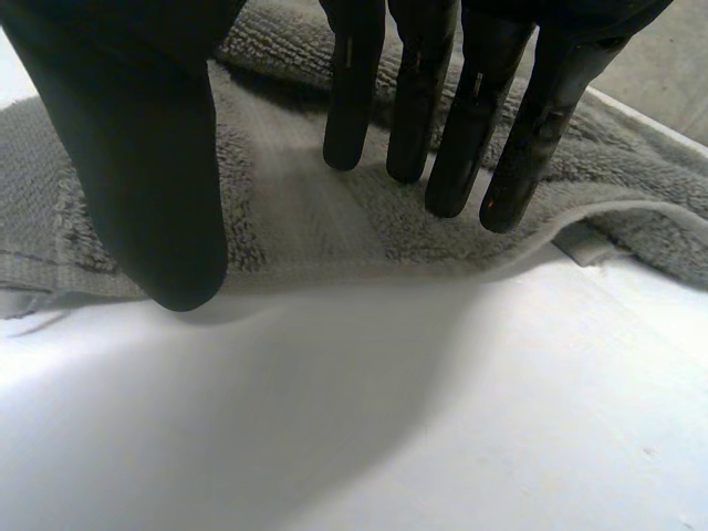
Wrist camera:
**What's the depth of the point at (23,388) in this frame? [inches] Round it.**
3 inches

**The point at (102,284) and the point at (319,112): which of them is farther from the lens?**
the point at (319,112)

**What's the depth of the point at (288,260) in this frame? [inches] Round it.**
5 inches

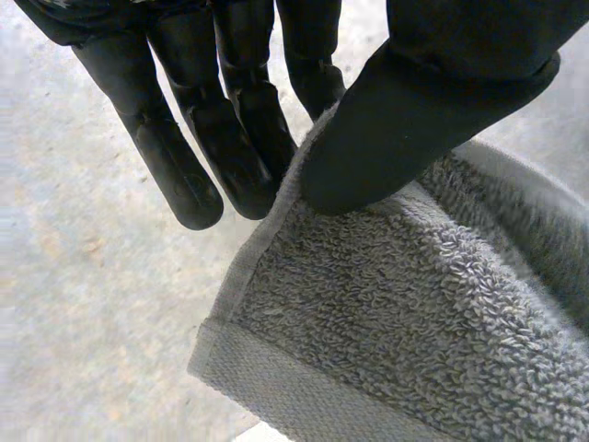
**What's the depth of the point at (43,107) in this frame? [inches] Round it.**
23 inches

**What's the depth of the point at (14,207) in this frame? [inches] Round it.**
22 inches

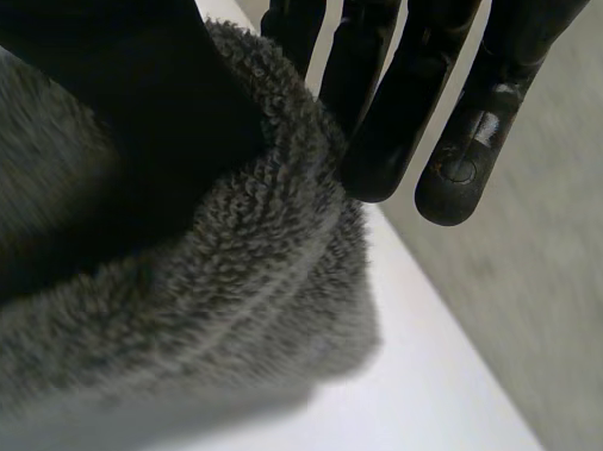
**What's the depth of the point at (418,276) in this frame? [inches] Round it.**
25 inches

**What's the depth of the point at (594,16) in this frame? [inches] Round it.**
22 inches

